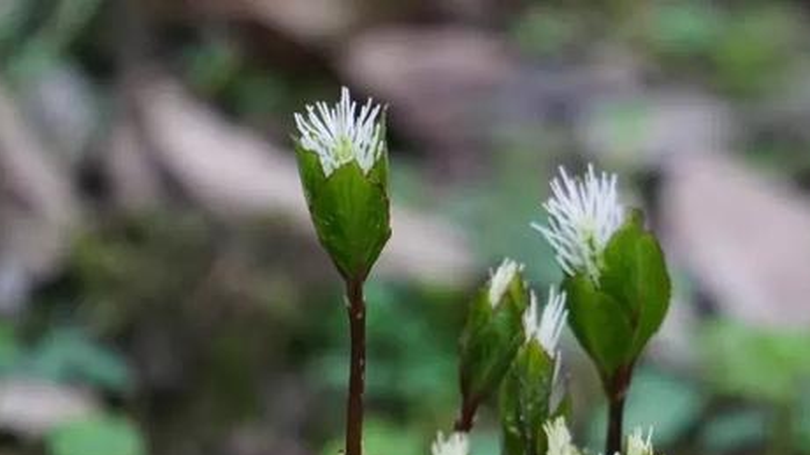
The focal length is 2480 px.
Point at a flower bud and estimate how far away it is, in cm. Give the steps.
Position in the image: (607, 271)
Edge pixels: (582, 176), (626, 378)
Size in the image = sqrt((626 - 582)^2 + (378 - 176)^2) = 207 px
Actual size: about 4.1 cm
Depth = focal length * actual size / size in the image = 2480 * 4.1 / 207 = 49.1 cm
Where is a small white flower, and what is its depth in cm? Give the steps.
Position in the image: (582, 220)
Edge pixels: (573, 274), (589, 166)
Size in the image = sqrt((589 - 573)^2 + (274 - 166)^2) = 109 px
Actual size: about 2.2 cm
Depth = focal length * actual size / size in the image = 2480 * 2.2 / 109 = 50.1 cm
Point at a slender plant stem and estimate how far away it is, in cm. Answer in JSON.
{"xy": [355, 406], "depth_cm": 48.5}
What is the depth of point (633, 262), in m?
0.486
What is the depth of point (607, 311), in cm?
48.9
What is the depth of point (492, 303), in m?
0.484
